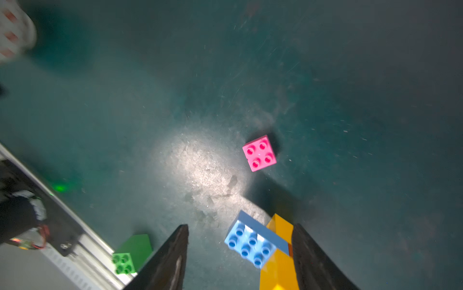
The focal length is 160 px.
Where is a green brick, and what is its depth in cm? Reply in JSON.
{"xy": [131, 256], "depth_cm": 24.4}
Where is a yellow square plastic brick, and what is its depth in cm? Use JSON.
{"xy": [278, 278], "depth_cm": 15.4}
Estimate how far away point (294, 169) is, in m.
0.21
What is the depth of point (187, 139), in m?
0.24
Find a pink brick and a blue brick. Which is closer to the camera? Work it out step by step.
Pink brick: at (258, 150), depth ≈ 19.7 cm
Blue brick: at (249, 239), depth ≈ 17.0 cm
Comparison: 17.0 < 19.7
Answer: blue brick
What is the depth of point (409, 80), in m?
0.17
